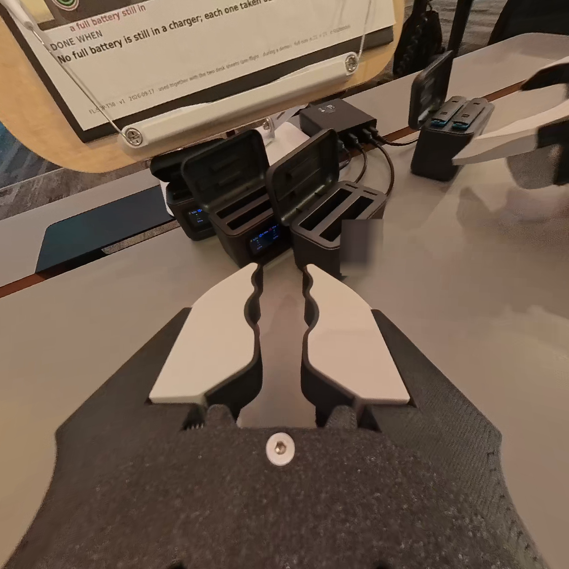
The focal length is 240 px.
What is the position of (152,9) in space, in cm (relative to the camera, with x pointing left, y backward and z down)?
(9.2, -16.7, -19.2)

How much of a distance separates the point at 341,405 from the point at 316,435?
0.056ft

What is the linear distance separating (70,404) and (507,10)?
1.311 metres

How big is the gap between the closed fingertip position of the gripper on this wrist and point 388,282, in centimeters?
10.5

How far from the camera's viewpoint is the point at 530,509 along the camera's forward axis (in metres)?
0.116

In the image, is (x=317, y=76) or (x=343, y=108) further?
(x=343, y=108)

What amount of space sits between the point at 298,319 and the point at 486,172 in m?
0.268

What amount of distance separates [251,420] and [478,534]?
0.448ft

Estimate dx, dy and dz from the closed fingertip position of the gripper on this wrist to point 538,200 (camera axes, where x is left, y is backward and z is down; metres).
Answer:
(-0.243, -0.084, -0.070)

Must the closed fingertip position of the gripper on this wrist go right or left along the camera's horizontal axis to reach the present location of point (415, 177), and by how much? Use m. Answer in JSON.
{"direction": "right", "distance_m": 0.152}

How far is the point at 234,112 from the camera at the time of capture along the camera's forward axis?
0.191 m

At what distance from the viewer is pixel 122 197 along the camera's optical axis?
339mm

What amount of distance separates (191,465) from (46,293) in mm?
307

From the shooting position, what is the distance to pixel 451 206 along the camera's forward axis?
9.43 inches

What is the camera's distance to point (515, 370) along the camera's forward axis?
0.493 feet

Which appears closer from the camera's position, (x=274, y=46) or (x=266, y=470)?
(x=266, y=470)

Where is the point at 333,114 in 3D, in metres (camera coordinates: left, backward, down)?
(-0.069, -0.336, -0.239)

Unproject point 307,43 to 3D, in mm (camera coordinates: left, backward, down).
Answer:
(-19, -201, -203)

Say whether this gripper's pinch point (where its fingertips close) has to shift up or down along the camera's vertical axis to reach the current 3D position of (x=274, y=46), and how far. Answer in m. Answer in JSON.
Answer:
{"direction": "up", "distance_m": 0.185}

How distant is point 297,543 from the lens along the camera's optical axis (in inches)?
1.50

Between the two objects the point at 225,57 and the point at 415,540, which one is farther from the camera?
the point at 225,57

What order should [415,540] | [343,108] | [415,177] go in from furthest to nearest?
[343,108] > [415,177] > [415,540]

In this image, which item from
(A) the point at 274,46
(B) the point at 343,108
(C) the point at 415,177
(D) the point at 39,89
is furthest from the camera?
(B) the point at 343,108

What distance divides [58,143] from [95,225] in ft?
0.496

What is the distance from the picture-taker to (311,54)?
20.5cm

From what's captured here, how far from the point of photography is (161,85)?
182mm

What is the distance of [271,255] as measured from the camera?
0.225 m
